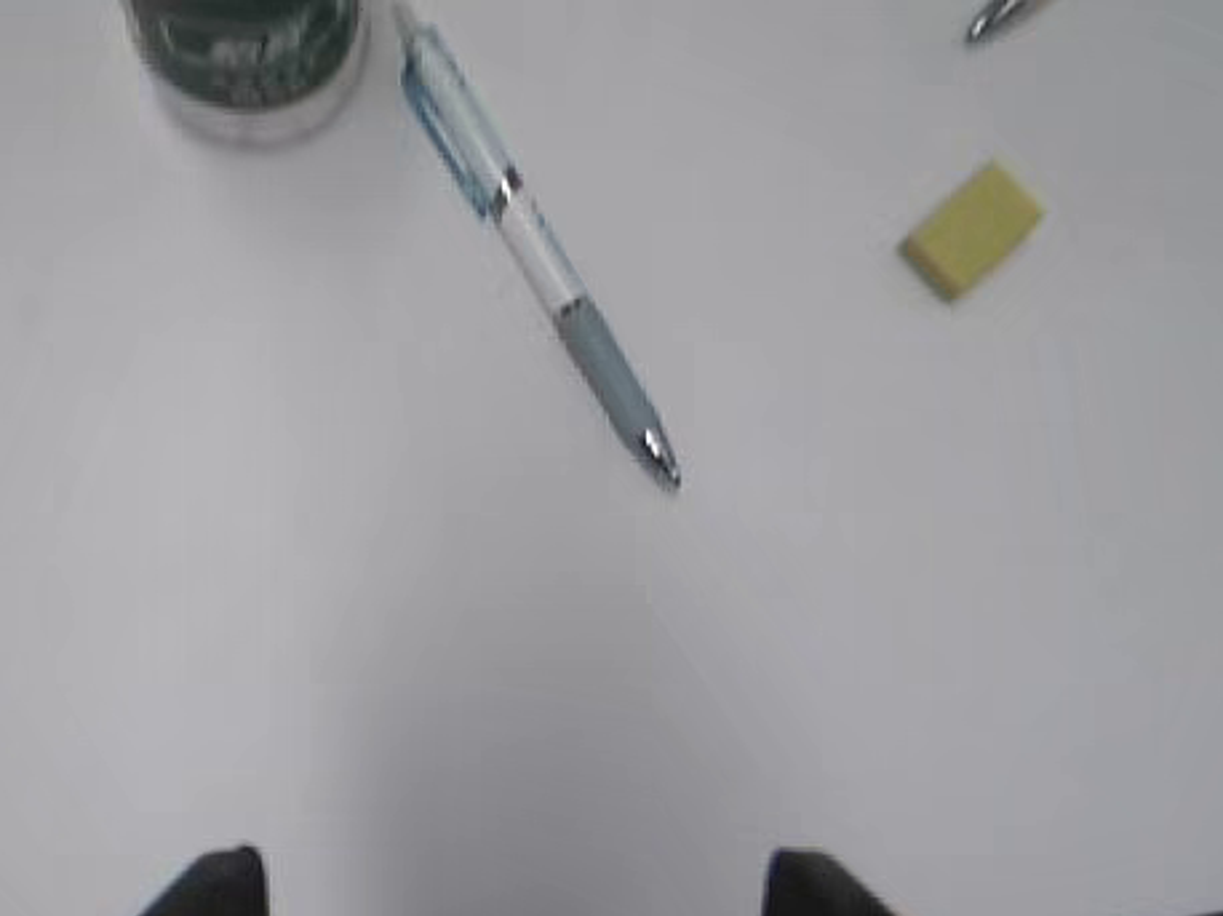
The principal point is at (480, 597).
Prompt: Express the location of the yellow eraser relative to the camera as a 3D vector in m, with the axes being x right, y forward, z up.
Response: 0.133, 0.356, 0.098

